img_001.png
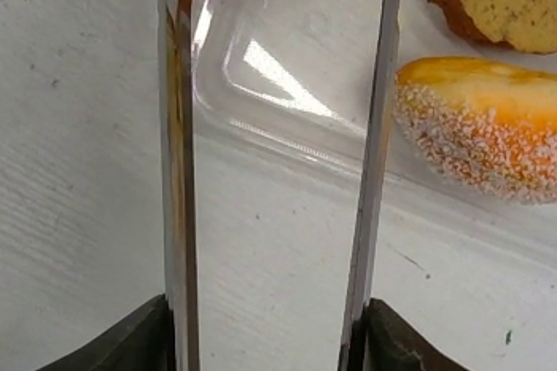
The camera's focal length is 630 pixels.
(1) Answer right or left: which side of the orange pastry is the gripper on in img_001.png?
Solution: Left
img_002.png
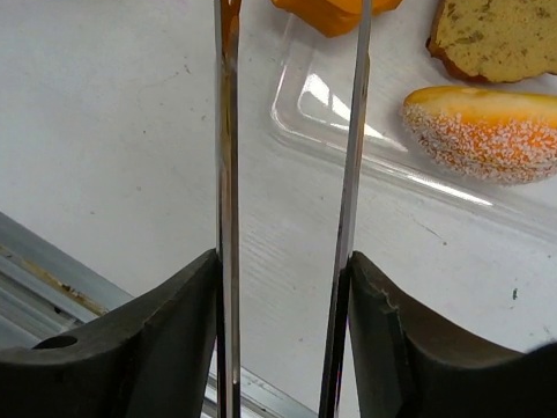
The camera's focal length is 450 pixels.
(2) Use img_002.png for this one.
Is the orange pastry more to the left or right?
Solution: Right
